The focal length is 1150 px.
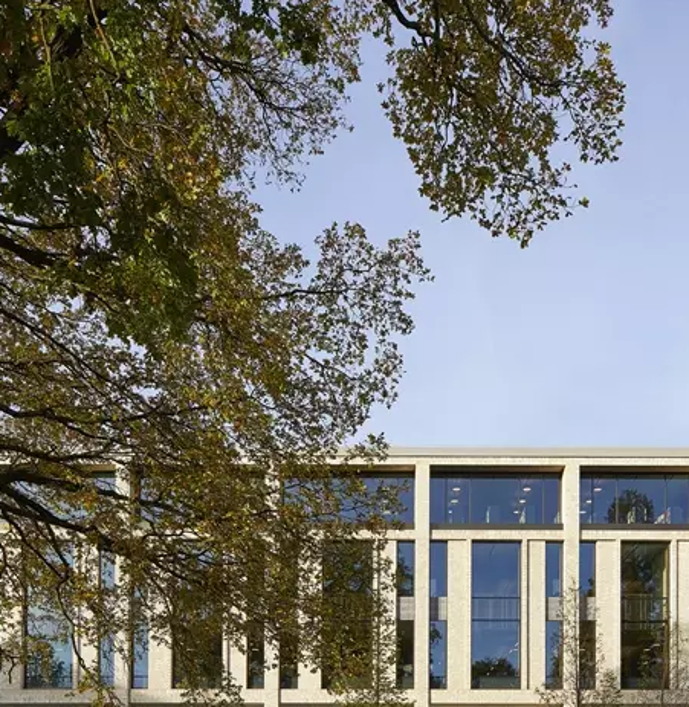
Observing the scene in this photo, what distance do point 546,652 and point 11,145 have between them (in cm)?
3665

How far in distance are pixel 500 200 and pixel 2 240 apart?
630 cm

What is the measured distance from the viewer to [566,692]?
4169 centimetres

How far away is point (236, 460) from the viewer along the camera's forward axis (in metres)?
16.6

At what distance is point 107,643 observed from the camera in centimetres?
4532

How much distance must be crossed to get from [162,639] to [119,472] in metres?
3.36

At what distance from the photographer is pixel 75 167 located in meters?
8.54

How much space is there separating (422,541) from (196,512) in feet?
99.7

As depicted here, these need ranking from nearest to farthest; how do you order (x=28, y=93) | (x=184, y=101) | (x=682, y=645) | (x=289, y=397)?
(x=28, y=93), (x=184, y=101), (x=289, y=397), (x=682, y=645)

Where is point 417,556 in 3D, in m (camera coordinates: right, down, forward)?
(2.97, 8.23, 46.32)

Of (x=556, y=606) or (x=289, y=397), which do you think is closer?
(x=289, y=397)

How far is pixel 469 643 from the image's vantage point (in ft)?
150

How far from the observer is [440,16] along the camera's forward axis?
13.4 m

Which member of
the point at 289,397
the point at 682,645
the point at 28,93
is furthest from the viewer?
the point at 682,645

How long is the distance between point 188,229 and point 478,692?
39.1 m

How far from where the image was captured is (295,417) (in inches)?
657

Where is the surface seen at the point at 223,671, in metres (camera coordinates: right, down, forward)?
(-2.28, 6.00, 21.65)

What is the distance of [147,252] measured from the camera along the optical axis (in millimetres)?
9047

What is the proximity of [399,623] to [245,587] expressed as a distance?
28.5 metres

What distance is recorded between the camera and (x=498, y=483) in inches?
1856

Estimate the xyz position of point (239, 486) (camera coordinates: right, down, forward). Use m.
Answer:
(-1.49, 1.89, 16.37)

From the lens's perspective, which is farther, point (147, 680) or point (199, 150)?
point (147, 680)
